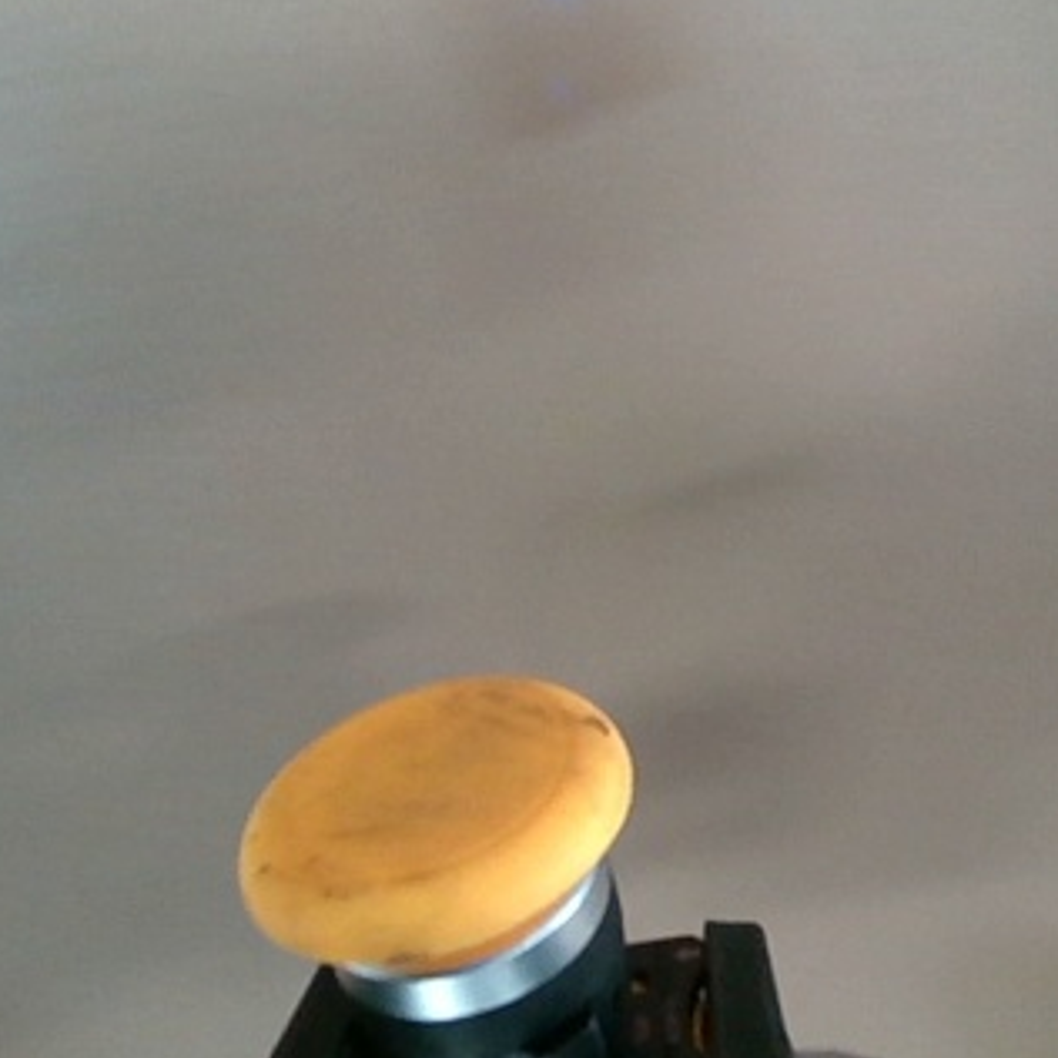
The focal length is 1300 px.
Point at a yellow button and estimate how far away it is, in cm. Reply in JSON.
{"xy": [413, 845], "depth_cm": 11.8}
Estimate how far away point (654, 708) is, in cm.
19.6
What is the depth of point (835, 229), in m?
0.168
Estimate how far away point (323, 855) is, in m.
0.119
